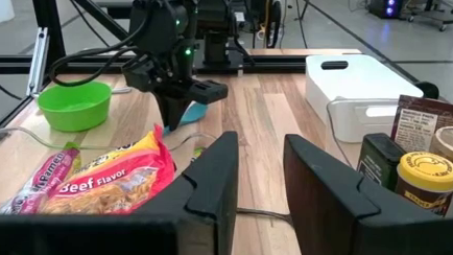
- If a robot that mixes up left and right were told to grab the one on the left in this view, which of the ramen packet at (127, 176) or the yellow-lidded jar at (429, 176) would it grab?
- The yellow-lidded jar.
- Suppose a gust pushed the yellow-lidded jar at (429, 176) rightward in the camera's view. Would that bring it nearer to the ramen packet at (127, 176) side to side?
- No.
